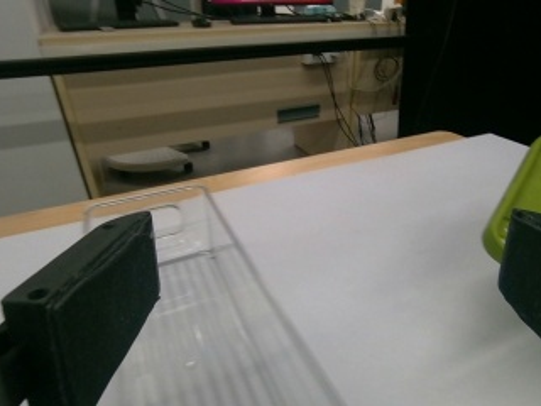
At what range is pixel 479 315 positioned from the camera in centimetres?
28.4

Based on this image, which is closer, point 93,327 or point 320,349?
point 93,327

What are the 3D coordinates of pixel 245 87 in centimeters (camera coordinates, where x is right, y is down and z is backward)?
(-9.8, -47.2, -150.2)

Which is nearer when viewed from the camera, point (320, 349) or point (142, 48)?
point (320, 349)

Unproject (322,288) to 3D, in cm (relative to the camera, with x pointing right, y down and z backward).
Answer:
(4.5, 7.5, -31.9)

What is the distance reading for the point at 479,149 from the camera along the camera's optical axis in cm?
58.3

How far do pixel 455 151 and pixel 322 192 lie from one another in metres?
0.263

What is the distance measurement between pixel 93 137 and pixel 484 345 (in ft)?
4.652

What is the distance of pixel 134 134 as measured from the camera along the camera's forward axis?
1.426 metres

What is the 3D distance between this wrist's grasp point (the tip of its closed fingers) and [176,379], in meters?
0.192

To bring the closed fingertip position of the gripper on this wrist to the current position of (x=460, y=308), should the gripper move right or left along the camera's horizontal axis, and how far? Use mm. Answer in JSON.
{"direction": "right", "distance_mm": 140}

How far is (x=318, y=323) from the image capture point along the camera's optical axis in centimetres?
28.5

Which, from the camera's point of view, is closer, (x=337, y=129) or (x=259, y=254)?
(x=259, y=254)

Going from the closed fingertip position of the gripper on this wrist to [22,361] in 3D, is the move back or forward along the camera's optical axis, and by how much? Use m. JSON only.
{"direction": "back", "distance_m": 0.053}

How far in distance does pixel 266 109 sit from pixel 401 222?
126.2 cm

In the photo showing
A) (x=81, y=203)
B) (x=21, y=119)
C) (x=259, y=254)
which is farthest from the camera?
(x=21, y=119)

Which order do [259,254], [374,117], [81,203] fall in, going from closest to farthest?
[259,254], [81,203], [374,117]

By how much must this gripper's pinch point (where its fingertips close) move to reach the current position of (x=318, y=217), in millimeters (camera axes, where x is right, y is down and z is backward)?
(40, 9, -308)

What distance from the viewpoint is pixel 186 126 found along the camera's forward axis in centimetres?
148.9

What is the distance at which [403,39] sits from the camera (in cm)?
130.8

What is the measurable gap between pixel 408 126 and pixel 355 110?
281mm

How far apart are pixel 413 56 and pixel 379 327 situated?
55.95 inches

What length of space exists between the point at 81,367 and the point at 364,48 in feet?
4.475

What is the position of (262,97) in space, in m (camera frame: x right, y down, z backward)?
(-0.030, -0.445, -1.550)

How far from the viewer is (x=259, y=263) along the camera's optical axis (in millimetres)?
354

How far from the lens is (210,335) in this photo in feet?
0.917

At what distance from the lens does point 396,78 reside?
172.1 cm
